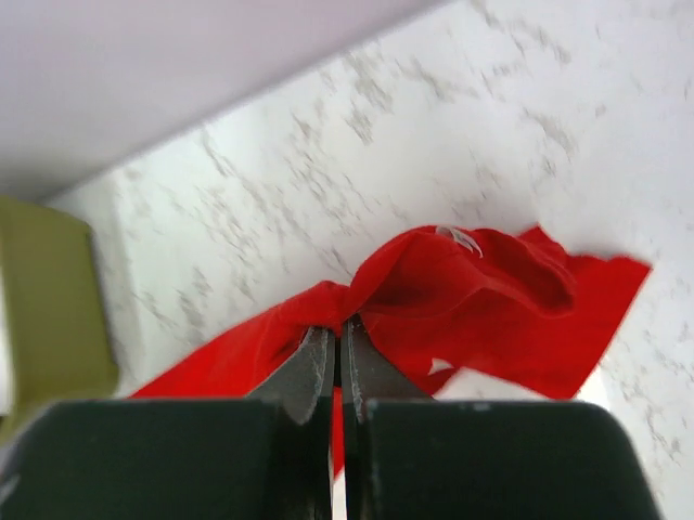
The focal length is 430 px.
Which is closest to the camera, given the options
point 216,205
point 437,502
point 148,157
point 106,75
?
point 437,502

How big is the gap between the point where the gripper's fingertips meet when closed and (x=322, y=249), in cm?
40.8

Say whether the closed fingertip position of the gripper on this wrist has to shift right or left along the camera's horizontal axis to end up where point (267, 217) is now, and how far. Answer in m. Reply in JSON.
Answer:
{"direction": "left", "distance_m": 0.107}

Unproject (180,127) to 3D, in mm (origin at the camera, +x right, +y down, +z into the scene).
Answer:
(-261, -213, 669)

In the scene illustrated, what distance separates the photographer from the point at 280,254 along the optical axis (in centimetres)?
58.1

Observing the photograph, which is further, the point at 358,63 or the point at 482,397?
the point at 358,63

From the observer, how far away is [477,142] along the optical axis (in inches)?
19.16

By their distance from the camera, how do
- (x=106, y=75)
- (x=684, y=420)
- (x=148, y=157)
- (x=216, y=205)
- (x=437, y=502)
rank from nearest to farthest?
(x=437, y=502) < (x=684, y=420) < (x=106, y=75) < (x=216, y=205) < (x=148, y=157)

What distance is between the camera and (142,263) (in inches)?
27.05

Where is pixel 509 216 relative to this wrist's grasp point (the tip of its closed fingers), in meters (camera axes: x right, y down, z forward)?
(0.182, -0.070, 0.316)

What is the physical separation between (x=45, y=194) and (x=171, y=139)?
307 millimetres

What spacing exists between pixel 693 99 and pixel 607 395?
0.984 feet

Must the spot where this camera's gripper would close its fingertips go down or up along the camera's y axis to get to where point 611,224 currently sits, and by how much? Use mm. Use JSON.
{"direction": "up", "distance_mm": 57}

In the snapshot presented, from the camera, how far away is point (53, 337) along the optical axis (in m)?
0.592

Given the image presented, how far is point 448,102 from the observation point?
1.658 ft

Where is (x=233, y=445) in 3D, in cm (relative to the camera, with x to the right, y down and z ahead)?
(-0.8, 1.4, 3.2)

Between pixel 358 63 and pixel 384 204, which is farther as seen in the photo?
pixel 358 63

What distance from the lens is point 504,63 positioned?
483mm

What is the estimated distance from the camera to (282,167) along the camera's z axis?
0.593 metres

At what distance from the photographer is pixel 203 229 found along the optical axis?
0.641 m

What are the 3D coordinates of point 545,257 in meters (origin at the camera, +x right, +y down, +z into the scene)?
(0.204, -0.004, 0.429)

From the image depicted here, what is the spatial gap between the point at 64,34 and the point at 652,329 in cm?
68.1

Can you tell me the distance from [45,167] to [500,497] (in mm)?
861

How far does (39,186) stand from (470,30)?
760 millimetres

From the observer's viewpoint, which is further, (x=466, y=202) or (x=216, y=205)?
(x=216, y=205)

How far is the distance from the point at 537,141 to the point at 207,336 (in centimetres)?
50.2

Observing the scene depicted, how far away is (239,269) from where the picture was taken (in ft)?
1.991
